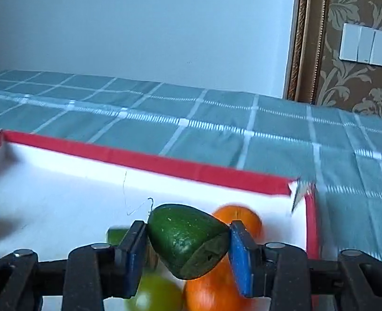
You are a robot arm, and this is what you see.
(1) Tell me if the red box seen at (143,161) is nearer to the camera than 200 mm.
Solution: no
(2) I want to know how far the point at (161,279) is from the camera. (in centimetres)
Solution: 19.8
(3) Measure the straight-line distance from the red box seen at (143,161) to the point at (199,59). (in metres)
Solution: 0.582
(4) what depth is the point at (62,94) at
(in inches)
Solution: 22.7
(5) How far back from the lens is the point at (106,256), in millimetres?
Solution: 98
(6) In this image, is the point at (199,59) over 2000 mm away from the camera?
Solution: no
